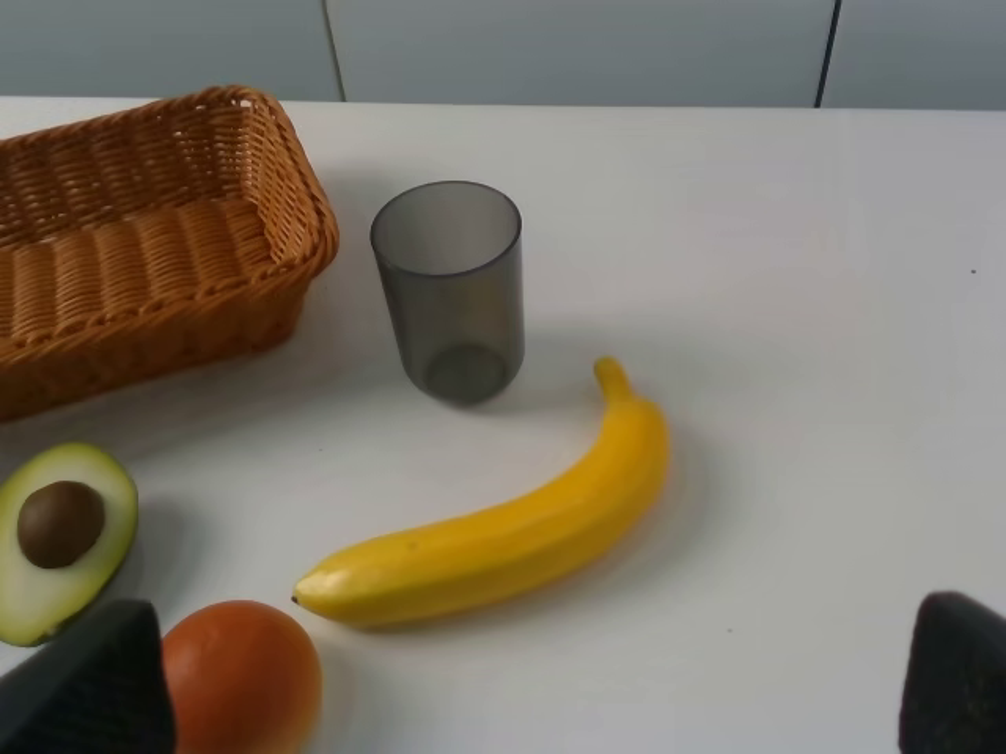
Measure longest side of the grey translucent cup.
Answer:
~11.1 centimetres.
How wide is the grey translucent cup, so I know how far to open the claw?
Answer:
~6.4 centimetres.
Which is nearer to us in this shot, the banana or the orange-pink round fruit?
Answer:
The orange-pink round fruit.
What distance separates the basket seen at column 159, row 338 from the grey translucent cup seen at column 450, row 289?
Answer:
~15.6 centimetres.
